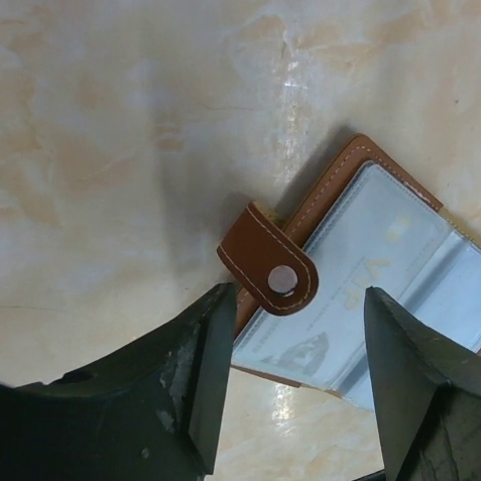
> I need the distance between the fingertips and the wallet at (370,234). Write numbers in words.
Two inches.
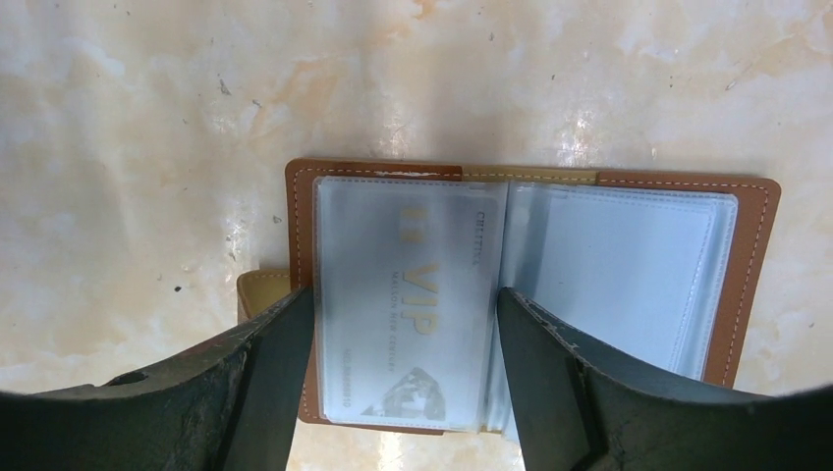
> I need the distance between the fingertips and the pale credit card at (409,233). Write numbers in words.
One inch.
